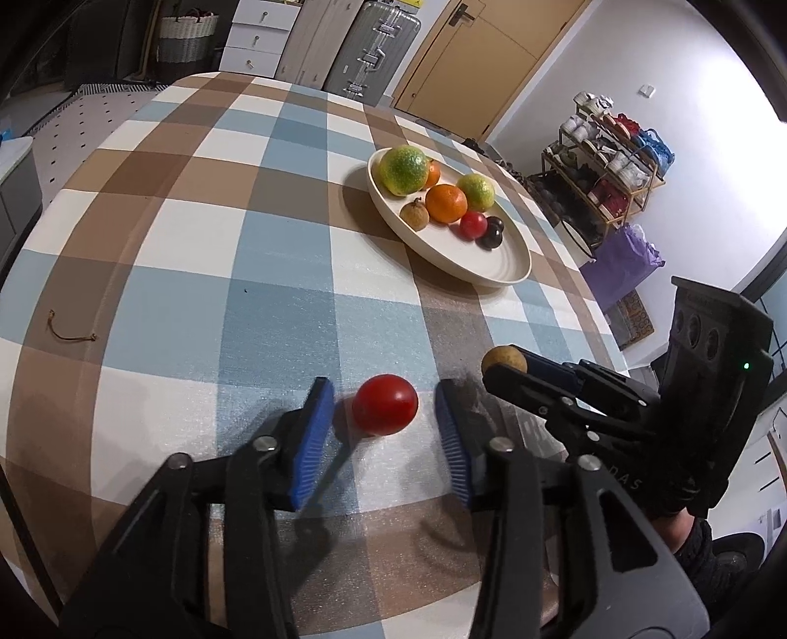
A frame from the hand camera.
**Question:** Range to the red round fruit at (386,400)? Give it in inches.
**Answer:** 6 inches

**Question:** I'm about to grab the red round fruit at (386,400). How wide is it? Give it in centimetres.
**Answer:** 3 centimetres

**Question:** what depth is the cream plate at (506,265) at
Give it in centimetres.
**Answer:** 35 centimetres

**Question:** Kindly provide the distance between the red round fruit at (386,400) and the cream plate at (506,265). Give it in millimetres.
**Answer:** 275 millimetres

